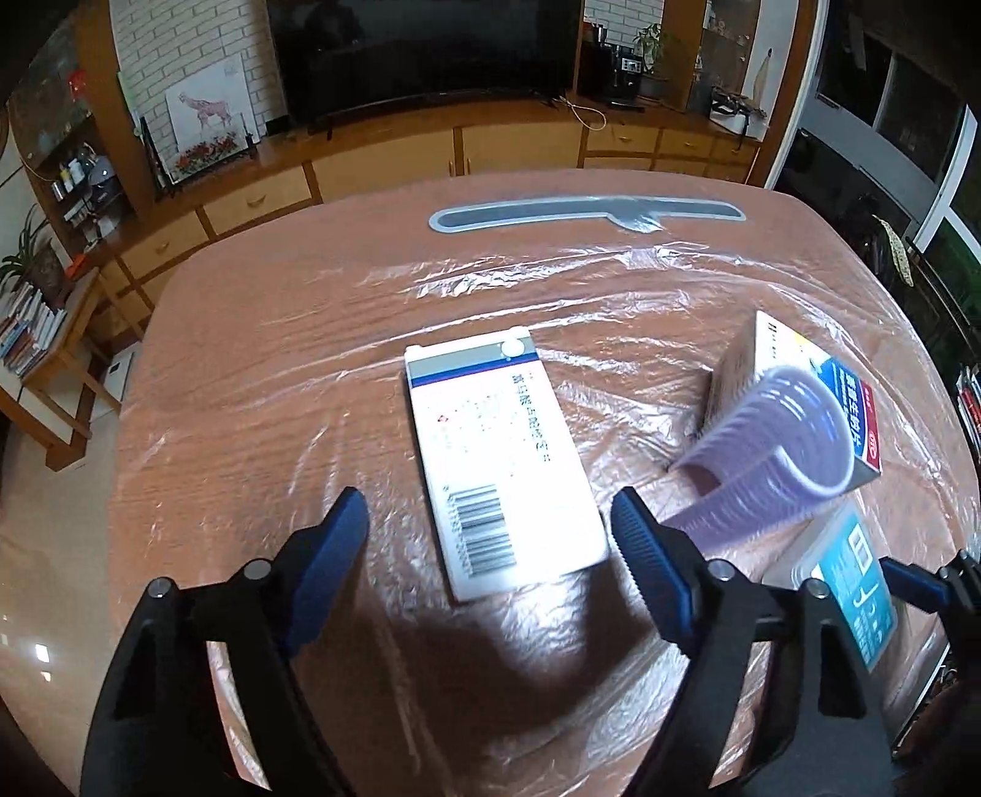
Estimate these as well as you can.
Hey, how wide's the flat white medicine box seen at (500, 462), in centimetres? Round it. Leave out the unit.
5
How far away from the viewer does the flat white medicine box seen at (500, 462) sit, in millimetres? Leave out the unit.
122
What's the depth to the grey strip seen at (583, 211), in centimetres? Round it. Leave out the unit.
23
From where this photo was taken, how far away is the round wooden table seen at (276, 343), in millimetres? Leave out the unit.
168
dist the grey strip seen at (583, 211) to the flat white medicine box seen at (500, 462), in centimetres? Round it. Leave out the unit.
19
